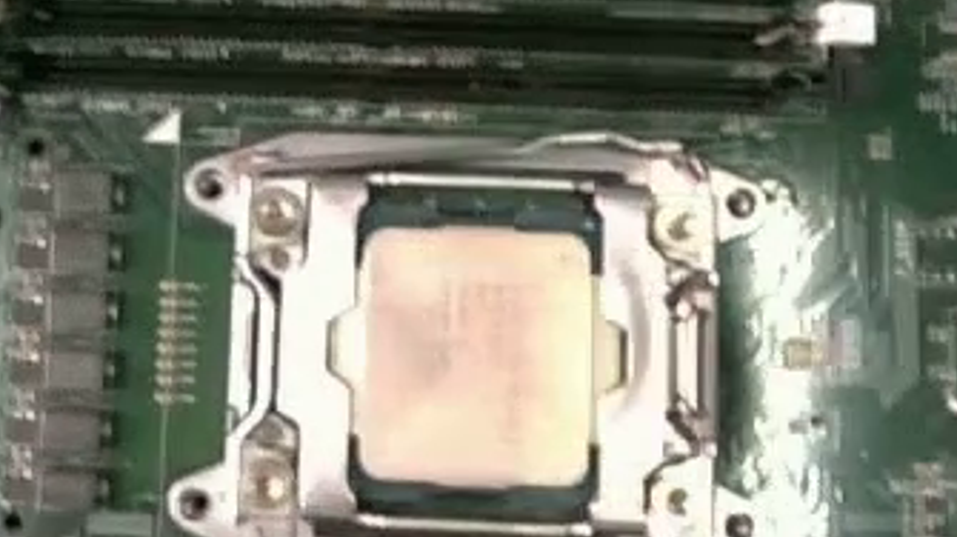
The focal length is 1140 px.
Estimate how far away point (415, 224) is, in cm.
19.7
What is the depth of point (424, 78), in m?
0.20
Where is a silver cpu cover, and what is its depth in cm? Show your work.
Pixel: (475, 367)
Edges: (233, 348), (716, 360)
Span in the image = √((716 - 233)² + (360 - 348)²) = 483 px
Physical span ≈ 8.2 cm
Distance from the camera = focal length · physical span / span in the image = 1140 · 8.2 / 483 = 19.4 cm
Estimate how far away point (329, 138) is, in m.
0.20
